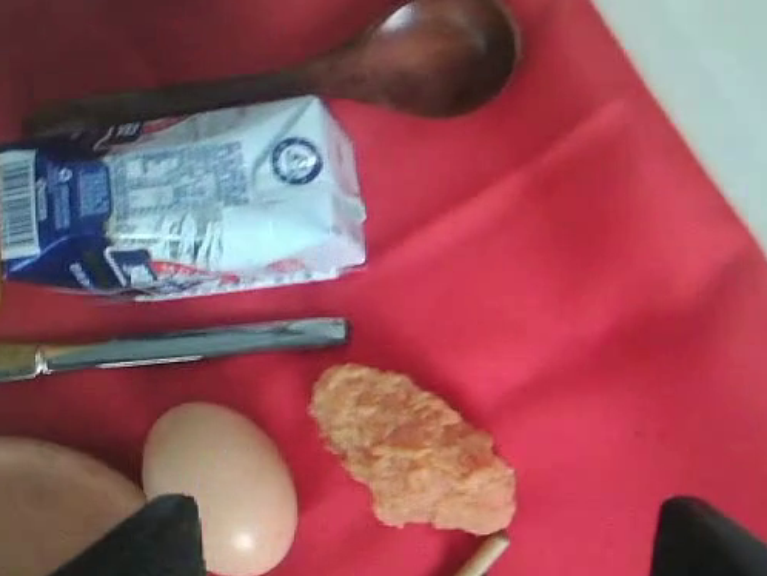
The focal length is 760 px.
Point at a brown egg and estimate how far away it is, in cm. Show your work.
Pixel: (207, 453)
Edges: (164, 414), (283, 556)
Size in the image = √((283 − 164)² + (556 − 414)²) = 185 px
True size ≈ 5.8 cm
Depth = focal length × true size / size in the image = 760 × 5.8 / 185 = 23.8 cm
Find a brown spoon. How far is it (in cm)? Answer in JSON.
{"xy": [436, 57], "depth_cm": 24.6}
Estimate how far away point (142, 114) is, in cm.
26.0
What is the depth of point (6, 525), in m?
0.262
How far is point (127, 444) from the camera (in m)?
0.264
